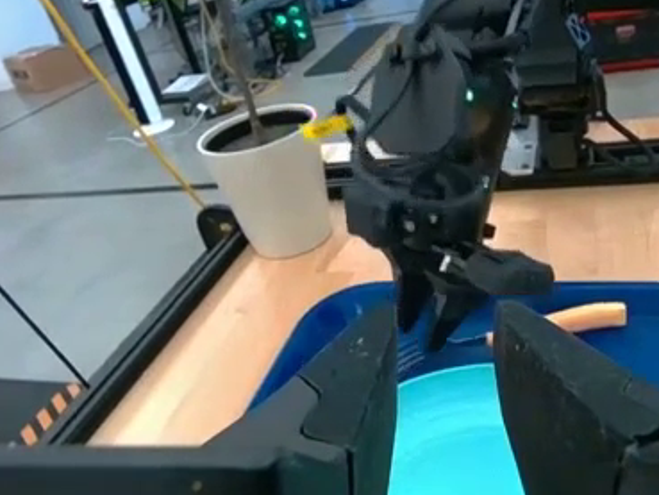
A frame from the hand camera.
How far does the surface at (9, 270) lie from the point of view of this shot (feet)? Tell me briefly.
9.6 feet from the camera.

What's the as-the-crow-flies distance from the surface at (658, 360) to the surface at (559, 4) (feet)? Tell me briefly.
roughly 1.1 feet

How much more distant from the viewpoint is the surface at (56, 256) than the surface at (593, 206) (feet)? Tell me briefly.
Roughly 7.7 feet farther from the camera.

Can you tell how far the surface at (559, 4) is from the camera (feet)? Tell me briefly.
1.7 feet.

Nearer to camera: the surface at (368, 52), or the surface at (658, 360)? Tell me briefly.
Closer: the surface at (658, 360)

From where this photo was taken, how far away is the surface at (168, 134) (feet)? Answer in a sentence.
I'd estimate 13.5 feet.

